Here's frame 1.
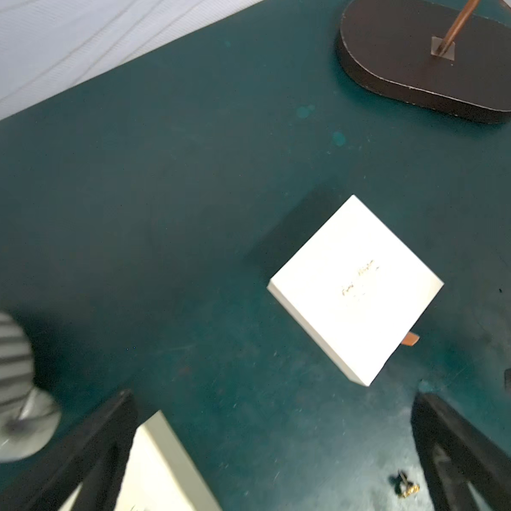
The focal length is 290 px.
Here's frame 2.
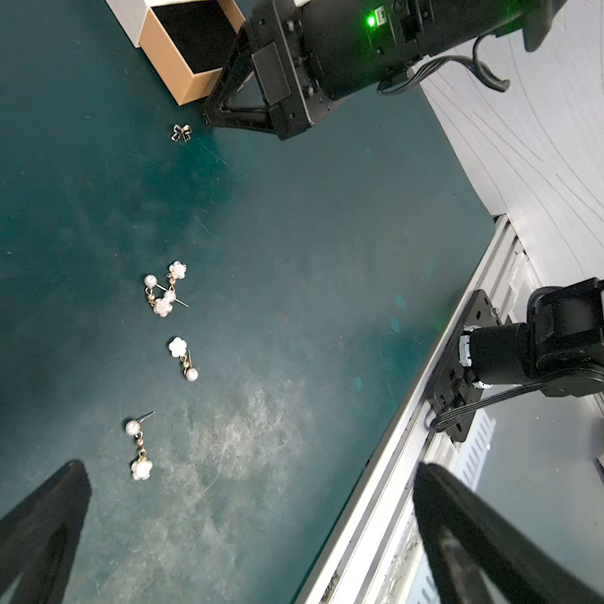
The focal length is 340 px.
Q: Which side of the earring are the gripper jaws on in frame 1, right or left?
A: left
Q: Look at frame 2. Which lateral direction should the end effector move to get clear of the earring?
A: right
